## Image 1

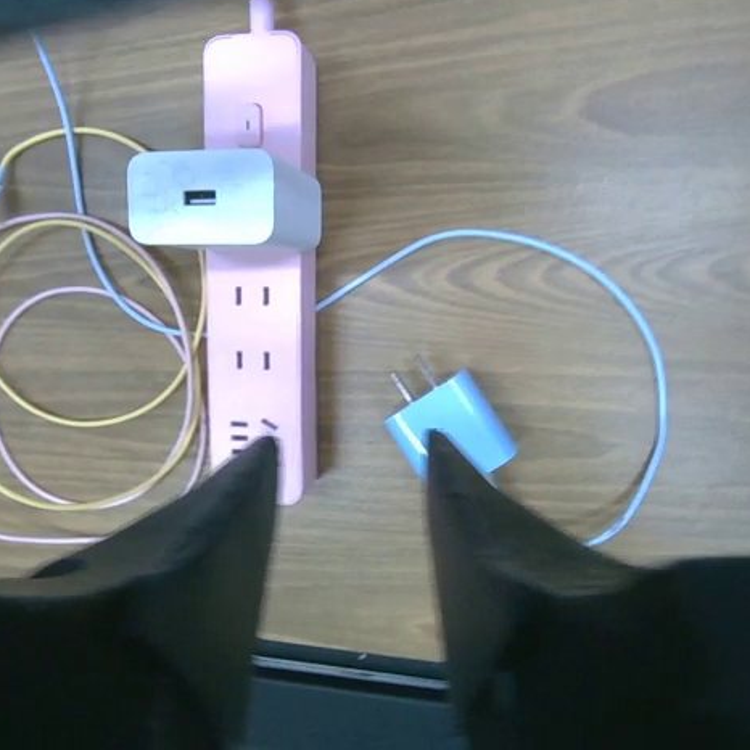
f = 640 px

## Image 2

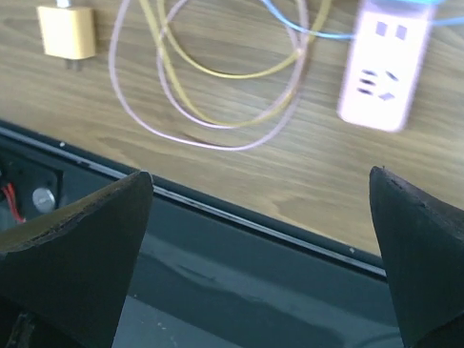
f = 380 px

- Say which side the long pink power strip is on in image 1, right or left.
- left
